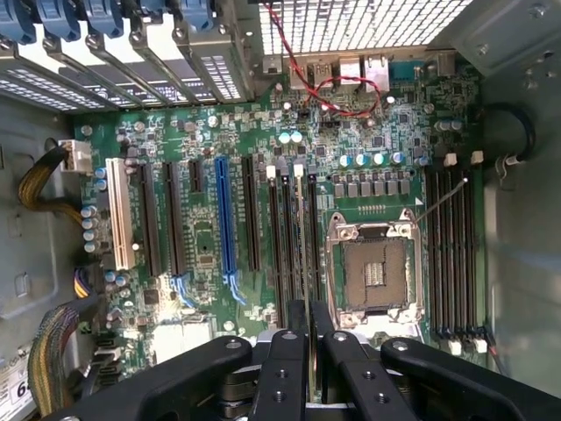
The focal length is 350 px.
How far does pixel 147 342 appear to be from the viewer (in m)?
0.28

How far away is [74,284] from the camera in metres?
0.27

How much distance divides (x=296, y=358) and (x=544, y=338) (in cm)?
21.5

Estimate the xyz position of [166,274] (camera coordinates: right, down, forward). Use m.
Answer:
(-0.092, 0.049, 0.282)

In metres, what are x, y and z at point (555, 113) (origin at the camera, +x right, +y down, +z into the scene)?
(0.163, -0.060, 0.202)

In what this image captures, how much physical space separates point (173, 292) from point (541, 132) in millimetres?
286

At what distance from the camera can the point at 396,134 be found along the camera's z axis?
0.902 feet

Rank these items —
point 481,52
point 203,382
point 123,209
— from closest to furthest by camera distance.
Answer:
point 203,382
point 481,52
point 123,209

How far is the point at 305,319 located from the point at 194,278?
0.572 feet

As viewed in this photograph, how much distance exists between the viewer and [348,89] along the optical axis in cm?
26.0

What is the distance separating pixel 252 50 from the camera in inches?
8.79

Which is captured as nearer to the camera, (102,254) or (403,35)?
(403,35)

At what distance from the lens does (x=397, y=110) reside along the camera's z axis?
27.4 centimetres

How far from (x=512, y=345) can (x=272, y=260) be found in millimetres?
191

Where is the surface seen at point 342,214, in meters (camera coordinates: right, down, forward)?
(0.050, 0.000, 0.279)

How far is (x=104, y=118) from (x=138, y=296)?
14.7cm

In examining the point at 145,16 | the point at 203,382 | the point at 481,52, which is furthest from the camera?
the point at 481,52

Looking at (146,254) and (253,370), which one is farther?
(146,254)

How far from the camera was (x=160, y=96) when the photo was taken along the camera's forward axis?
0.24 m

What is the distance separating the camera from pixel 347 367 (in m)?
0.09

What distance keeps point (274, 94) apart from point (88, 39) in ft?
0.47

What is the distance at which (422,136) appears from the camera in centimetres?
27.5

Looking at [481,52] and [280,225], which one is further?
[280,225]
